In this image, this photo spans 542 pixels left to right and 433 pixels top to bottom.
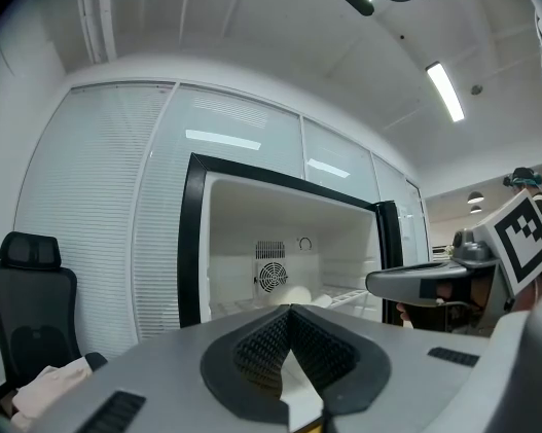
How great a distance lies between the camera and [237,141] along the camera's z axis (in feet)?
3.277

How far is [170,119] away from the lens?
2.794 feet

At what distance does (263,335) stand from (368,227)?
0.352m

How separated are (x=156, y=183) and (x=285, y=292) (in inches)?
34.31

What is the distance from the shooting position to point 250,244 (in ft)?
1.244

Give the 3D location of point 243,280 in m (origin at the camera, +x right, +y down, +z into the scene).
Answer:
(-0.068, 0.150, 0.349)

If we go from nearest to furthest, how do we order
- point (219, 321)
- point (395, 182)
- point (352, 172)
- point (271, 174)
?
point (219, 321), point (271, 174), point (352, 172), point (395, 182)

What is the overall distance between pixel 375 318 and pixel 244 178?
40.1 cm

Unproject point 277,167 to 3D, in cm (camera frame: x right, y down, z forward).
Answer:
(3.9, -34.6, 106.7)

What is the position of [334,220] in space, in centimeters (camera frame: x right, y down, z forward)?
(15.1, 0.8, 34.9)

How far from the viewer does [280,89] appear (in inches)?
51.59

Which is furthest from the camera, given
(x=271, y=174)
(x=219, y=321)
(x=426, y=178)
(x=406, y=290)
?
(x=426, y=178)

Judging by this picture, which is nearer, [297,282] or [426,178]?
[297,282]

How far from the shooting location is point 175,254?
27.87 inches

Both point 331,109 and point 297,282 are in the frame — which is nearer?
point 297,282

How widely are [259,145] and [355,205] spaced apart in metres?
0.942

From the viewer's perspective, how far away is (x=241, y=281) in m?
0.346

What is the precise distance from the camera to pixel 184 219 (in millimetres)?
145

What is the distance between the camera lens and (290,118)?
4.129 ft

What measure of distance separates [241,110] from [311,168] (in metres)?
0.704

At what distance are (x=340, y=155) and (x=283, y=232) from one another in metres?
1.344

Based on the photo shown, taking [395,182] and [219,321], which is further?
[395,182]

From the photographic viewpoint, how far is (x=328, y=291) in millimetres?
372
